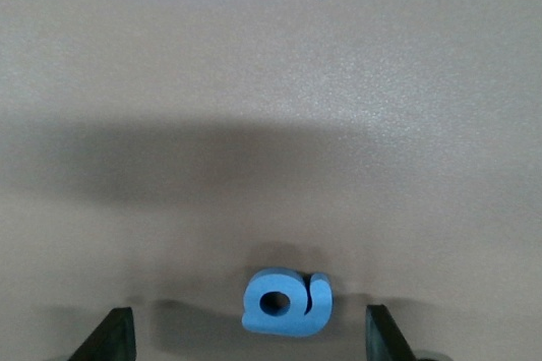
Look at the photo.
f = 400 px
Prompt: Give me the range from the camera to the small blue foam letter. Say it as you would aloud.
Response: Fifteen centimetres

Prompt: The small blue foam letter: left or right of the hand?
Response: Right

